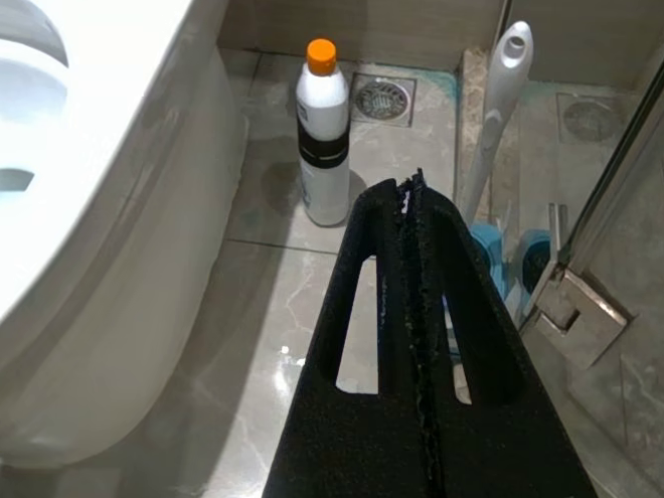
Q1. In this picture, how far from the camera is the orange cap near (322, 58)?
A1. Roughly 0.693 meters.

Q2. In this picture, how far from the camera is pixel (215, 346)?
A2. Roughly 0.809 meters.

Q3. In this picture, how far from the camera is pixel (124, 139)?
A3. Roughly 0.452 meters.

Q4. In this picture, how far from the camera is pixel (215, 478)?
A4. Roughly 0.731 meters.

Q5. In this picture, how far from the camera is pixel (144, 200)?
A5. Roughly 0.510 meters.

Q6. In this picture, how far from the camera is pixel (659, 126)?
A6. Roughly 0.341 meters.

